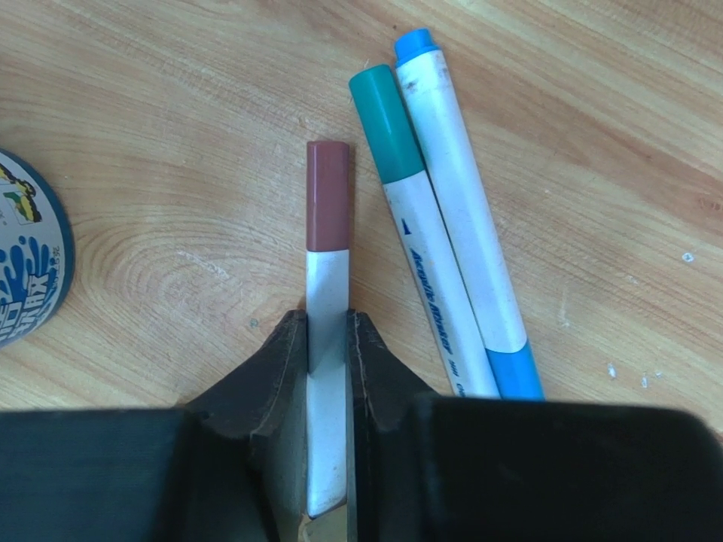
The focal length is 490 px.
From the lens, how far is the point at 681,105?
14.0cm

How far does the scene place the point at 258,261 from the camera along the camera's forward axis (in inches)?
5.85

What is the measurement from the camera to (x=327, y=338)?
0.141 metres

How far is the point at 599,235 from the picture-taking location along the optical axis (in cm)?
14.8

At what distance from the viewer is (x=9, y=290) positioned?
0.388ft

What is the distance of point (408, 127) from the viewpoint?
0.133 meters

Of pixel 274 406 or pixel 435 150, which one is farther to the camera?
pixel 435 150

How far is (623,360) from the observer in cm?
15.6

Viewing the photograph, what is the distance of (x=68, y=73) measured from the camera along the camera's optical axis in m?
0.136

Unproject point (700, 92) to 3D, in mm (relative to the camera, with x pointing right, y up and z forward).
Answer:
(93, 49, 140)

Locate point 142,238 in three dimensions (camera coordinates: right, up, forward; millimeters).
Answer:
(-69, 10, 147)

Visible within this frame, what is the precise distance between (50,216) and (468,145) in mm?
123

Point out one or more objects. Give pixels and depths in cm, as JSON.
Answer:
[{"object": "teal-capped marker", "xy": [410, 226], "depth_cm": 13.9}, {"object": "brown-capped marker", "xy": [327, 209], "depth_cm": 13.6}, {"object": "blue-capped marker", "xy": [459, 203], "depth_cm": 13.7}]

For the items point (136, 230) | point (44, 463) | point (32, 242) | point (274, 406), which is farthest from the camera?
point (136, 230)

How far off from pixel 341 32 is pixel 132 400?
0.439 feet

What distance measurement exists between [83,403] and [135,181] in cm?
7.9

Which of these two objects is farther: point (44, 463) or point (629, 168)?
point (629, 168)

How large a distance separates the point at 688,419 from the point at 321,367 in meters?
0.114
